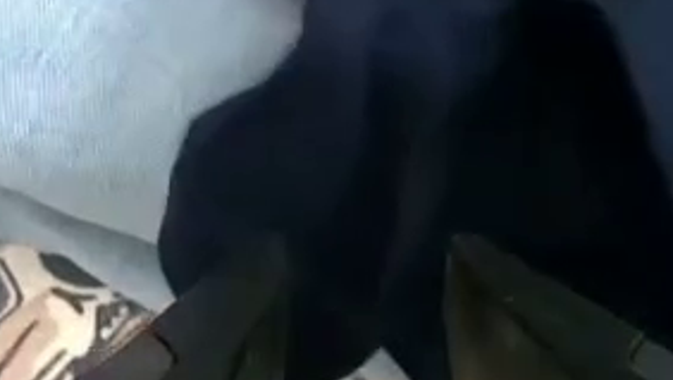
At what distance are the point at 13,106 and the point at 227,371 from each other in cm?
8.4

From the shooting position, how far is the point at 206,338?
7.3 cm

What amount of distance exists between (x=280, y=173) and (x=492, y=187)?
0.034m

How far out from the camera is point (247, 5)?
0.473 feet

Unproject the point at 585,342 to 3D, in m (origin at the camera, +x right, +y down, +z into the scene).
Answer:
(0.023, 0.014, 0.075)

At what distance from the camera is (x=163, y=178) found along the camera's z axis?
0.440ft

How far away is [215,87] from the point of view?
13.6 centimetres

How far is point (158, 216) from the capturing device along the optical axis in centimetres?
13.8

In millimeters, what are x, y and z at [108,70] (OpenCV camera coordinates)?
(-41, -21, 135)

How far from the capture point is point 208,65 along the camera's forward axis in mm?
138

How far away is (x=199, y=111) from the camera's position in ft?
0.439

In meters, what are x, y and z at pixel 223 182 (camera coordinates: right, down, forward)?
(-0.019, -0.001, 0.124)

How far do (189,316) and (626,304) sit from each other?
0.073 meters

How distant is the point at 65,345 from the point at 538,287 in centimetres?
11.6

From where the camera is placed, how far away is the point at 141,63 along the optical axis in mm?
136

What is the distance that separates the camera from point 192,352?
0.230ft

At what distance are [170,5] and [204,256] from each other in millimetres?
49
